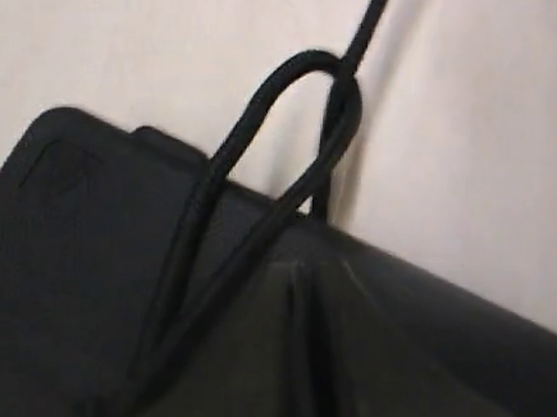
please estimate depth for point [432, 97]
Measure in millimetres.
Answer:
252
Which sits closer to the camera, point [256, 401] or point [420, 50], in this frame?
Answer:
point [256, 401]
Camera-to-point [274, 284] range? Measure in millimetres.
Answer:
104
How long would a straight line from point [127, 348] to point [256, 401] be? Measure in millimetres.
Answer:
113
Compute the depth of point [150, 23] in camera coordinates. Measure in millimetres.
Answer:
283
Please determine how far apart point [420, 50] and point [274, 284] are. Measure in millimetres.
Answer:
184
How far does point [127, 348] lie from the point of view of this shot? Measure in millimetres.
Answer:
176
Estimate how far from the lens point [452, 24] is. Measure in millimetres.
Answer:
260
